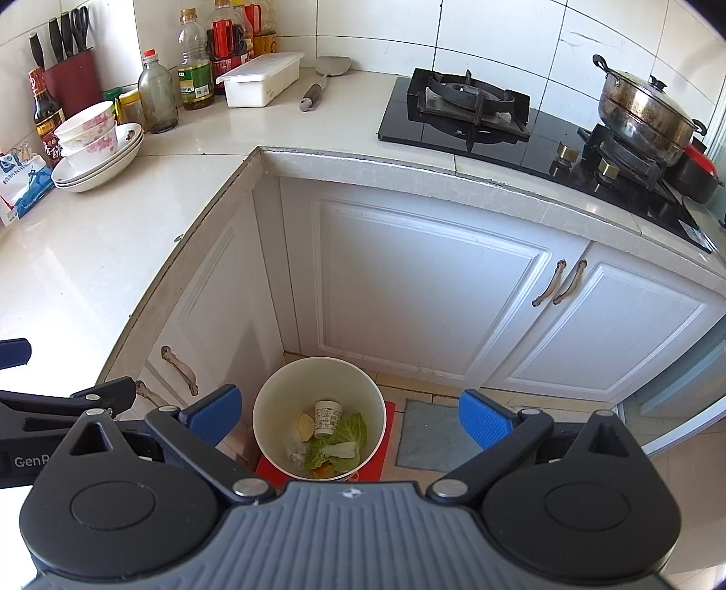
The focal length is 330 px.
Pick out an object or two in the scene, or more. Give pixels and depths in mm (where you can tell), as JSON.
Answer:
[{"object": "steel pot", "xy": [644, 113]}, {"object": "gas hob", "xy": [476, 108], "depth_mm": 527}, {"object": "yellow scrap", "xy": [306, 425], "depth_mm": 803}, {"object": "paper cup", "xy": [328, 417], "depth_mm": 774}]

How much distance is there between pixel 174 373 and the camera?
1.428 feet

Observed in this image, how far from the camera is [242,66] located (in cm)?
55.6

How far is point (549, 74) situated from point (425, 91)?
42.4 cm

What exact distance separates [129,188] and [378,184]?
1.236ft

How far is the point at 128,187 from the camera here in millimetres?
398

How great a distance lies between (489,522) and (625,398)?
1.49 meters

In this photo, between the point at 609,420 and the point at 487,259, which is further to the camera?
the point at 487,259

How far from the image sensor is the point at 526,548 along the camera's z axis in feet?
0.12

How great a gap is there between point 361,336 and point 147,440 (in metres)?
0.85

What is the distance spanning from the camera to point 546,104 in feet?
2.33

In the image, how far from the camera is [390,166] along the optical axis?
1.480 feet

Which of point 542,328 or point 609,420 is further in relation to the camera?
point 542,328

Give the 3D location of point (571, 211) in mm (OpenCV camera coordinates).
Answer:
(341, -157, 429)

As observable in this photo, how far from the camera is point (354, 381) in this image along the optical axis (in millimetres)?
680

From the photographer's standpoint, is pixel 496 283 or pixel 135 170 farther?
pixel 496 283

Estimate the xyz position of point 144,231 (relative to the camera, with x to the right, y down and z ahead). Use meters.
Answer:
(-0.244, -0.096, 0.337)

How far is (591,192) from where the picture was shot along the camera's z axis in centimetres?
44.8
